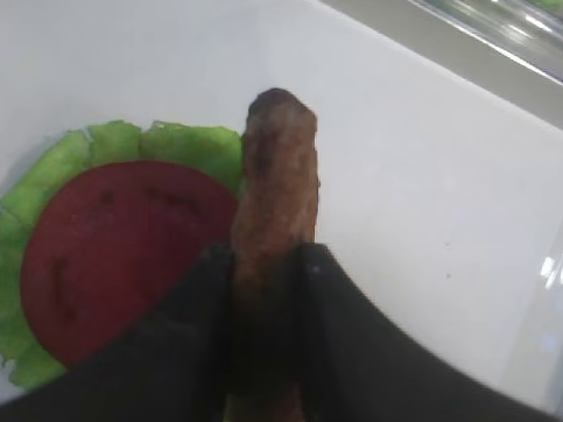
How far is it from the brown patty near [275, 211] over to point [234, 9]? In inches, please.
5.9

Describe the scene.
A dark, blurry gripper at the bottom of the view is at a long-looking brown item above a white surface. To the left, a round red piece lies on a green, leafy-looking piece. Part of a shiny metallic object shows at the top right.

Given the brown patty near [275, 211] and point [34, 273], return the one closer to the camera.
brown patty near [275, 211]

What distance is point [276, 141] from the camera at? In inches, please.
4.6

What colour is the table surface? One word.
White

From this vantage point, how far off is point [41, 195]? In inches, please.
7.8

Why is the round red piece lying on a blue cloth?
It isn't on a blue cloth; it's lying on a green, leafy-looking piece.

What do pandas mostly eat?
Pandas mostly eat bamboo.

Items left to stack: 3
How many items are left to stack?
There are 3 items left to stack.

